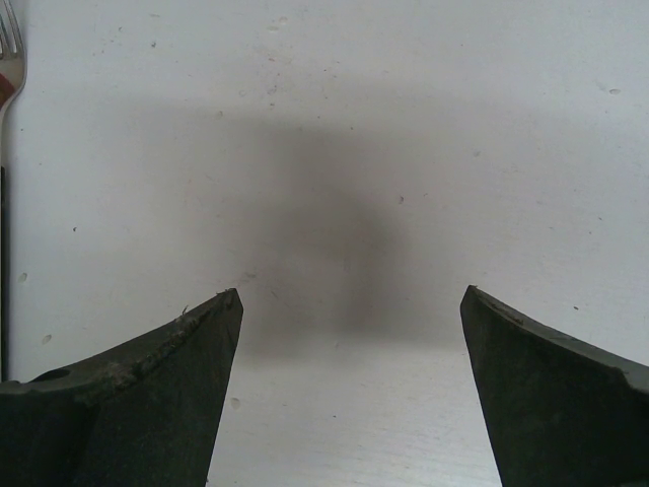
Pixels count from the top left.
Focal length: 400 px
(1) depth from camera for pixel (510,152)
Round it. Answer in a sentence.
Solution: The distance between the camera and pixel (510,152) comes out to 8 in.
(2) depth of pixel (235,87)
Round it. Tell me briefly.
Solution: The distance from the camera to pixel (235,87) is 8 in.
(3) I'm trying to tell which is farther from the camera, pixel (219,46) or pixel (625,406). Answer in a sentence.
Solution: Ranking pixel (219,46) and pixel (625,406) by depth, the farther comes out as pixel (219,46).
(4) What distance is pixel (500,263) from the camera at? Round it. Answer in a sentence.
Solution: In this image, the depth of pixel (500,263) is roughly 8 in.
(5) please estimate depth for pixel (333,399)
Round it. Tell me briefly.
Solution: The picture puts pixel (333,399) at a depth of 7 in.
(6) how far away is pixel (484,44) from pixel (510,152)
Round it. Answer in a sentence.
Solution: Measured in 3D, the distance from pixel (510,152) to pixel (484,44) is 2 in.
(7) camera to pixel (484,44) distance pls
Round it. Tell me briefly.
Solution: Along the camera's viewing axis, pixel (484,44) is 8 in out.
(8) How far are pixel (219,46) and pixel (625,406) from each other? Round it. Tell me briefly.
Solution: distance from pixel (219,46) to pixel (625,406) is roughly 8 in
